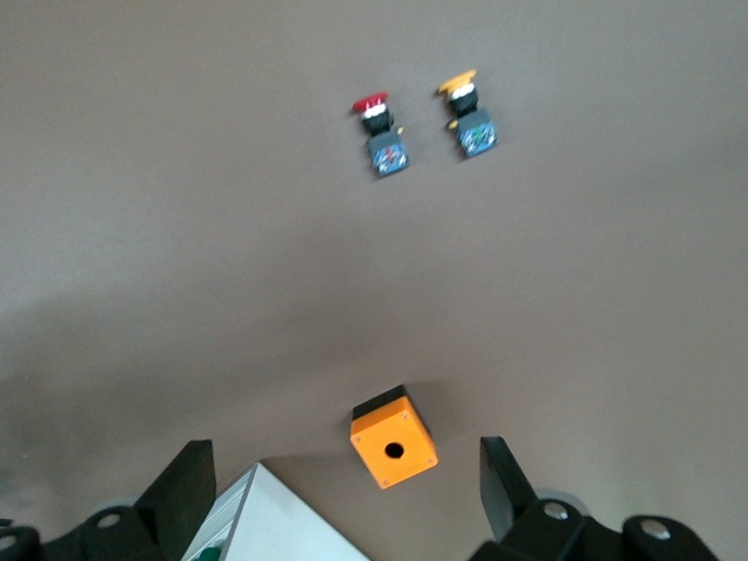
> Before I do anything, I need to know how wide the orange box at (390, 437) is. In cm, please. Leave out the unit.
7.8
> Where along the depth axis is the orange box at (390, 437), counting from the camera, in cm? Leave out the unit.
49.9
